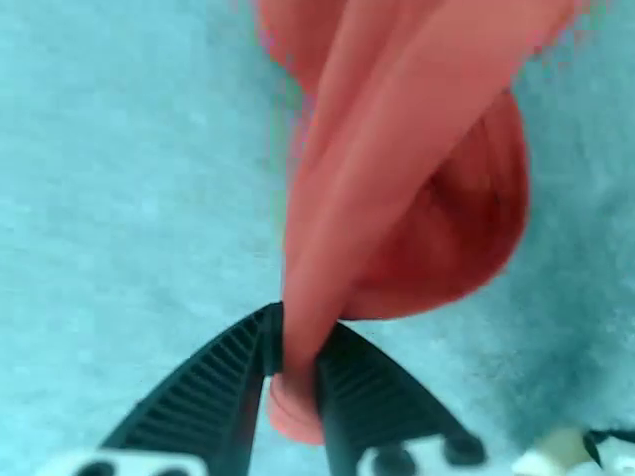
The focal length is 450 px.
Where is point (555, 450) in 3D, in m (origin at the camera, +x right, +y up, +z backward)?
(0.128, -0.114, -0.243)

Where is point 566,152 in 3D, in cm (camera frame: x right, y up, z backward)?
(11.9, 4.1, -21.6)

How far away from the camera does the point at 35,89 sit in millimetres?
262

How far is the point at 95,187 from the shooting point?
0.864ft

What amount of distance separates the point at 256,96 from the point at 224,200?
5.8cm

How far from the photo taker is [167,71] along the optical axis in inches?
9.71

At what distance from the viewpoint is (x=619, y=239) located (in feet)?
0.717

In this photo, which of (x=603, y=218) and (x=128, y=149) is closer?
(x=603, y=218)

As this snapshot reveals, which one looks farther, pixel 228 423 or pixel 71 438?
pixel 71 438

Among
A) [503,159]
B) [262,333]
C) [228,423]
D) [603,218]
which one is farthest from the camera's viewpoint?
[603,218]

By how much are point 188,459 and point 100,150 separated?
0.748 feet

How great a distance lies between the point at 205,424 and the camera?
86 millimetres

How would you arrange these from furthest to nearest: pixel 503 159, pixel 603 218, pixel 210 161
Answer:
pixel 210 161
pixel 603 218
pixel 503 159

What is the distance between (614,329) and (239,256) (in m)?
0.197

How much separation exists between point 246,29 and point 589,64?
16.7 cm

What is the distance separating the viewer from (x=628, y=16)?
0.668ft

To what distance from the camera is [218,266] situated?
0.257 metres

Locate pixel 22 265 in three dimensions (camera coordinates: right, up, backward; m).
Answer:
(-0.183, -0.017, -0.280)

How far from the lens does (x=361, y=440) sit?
8.3 cm

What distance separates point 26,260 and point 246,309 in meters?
0.143

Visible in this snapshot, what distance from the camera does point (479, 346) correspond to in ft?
0.785

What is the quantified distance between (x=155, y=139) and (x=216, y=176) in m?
0.041

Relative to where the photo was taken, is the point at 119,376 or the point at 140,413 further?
the point at 119,376
